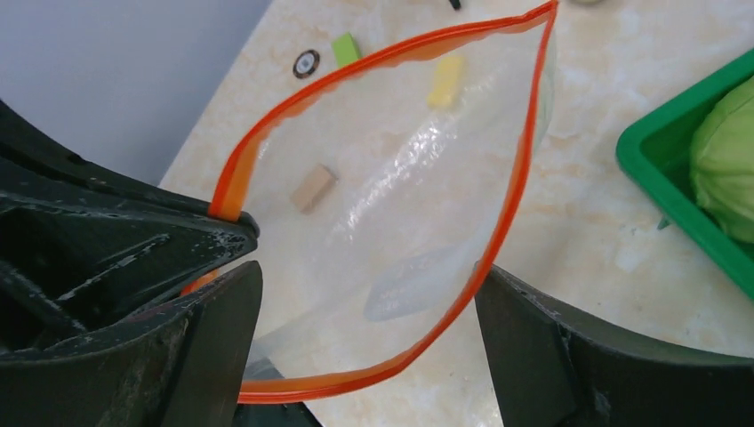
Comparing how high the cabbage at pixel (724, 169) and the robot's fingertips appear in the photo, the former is higher.
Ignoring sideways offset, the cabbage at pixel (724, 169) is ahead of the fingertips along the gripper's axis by 0.057 m.
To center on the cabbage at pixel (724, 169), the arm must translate right.
